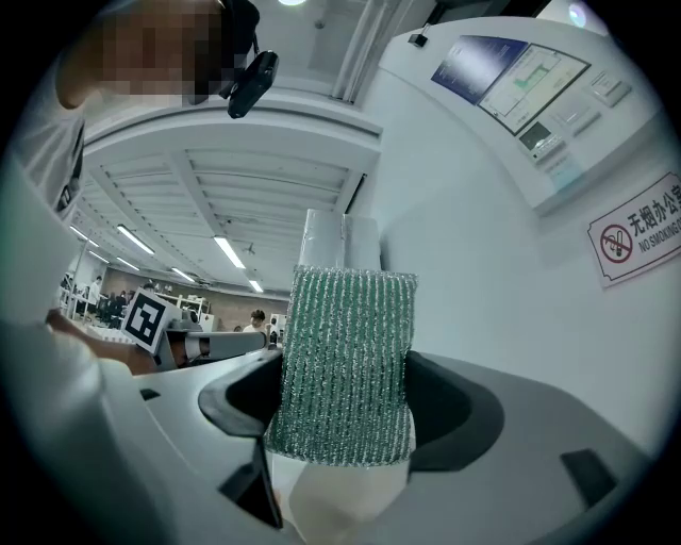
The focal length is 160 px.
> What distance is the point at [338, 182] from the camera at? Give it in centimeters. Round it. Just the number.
157
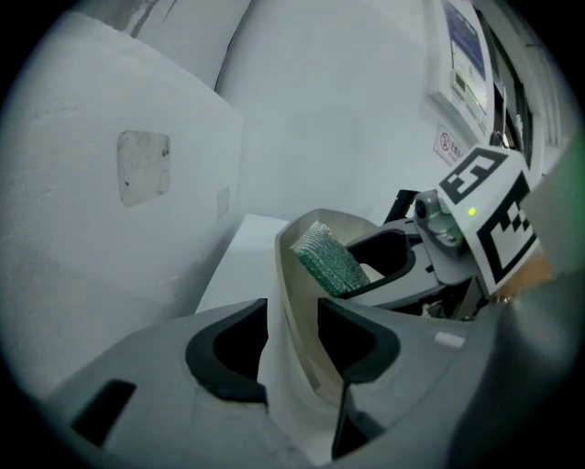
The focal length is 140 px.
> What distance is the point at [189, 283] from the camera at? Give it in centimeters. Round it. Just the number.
18
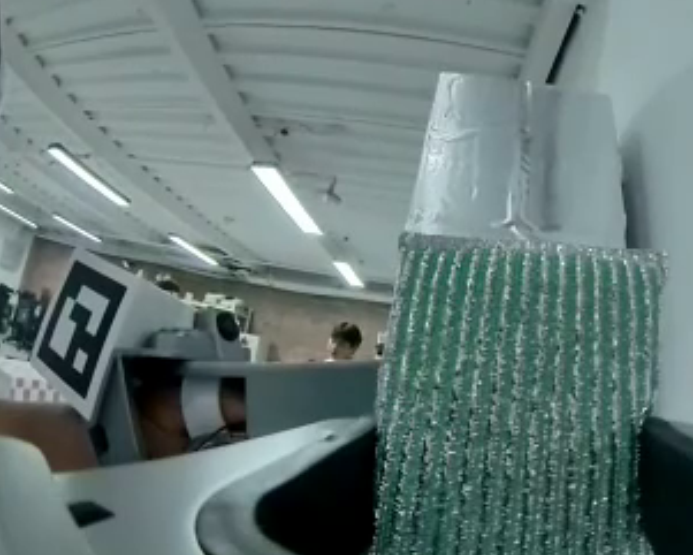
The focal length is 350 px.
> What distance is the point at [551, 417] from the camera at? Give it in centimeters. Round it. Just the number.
9
